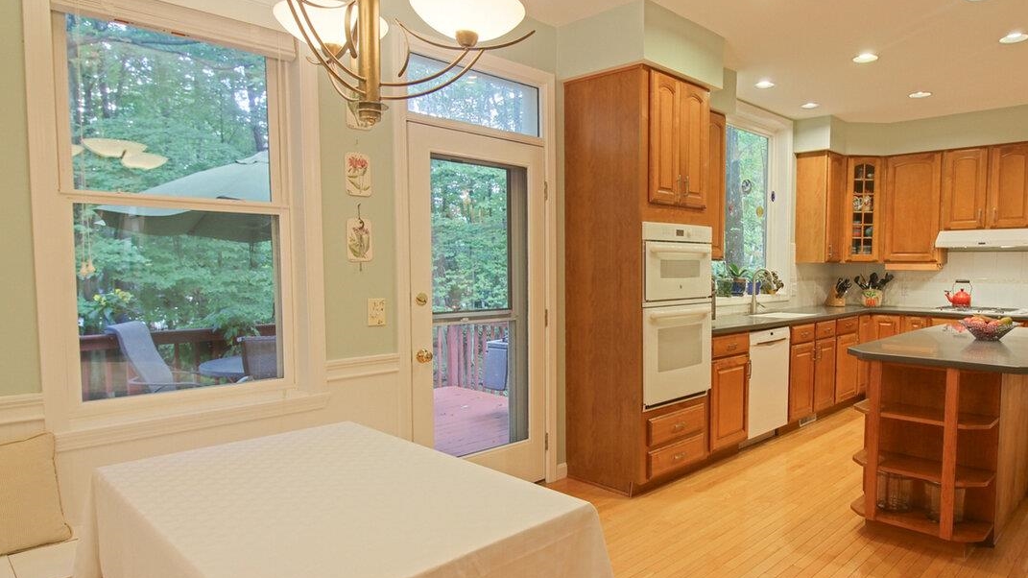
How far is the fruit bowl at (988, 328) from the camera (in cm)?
357.0
